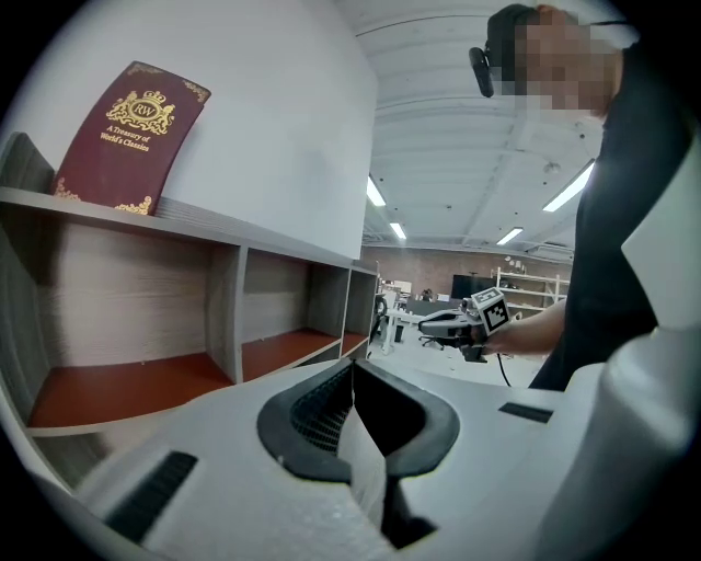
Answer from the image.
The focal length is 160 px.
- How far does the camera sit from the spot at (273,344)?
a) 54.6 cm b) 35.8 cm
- b) 35.8 cm
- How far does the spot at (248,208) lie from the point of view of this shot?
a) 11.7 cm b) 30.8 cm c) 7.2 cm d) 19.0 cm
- b) 30.8 cm
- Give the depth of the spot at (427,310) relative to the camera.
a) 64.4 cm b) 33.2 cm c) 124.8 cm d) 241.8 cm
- d) 241.8 cm
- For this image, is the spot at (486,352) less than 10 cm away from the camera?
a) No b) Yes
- a) No
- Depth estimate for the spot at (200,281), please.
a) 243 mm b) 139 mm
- a) 243 mm
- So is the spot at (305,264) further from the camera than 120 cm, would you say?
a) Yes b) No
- b) No
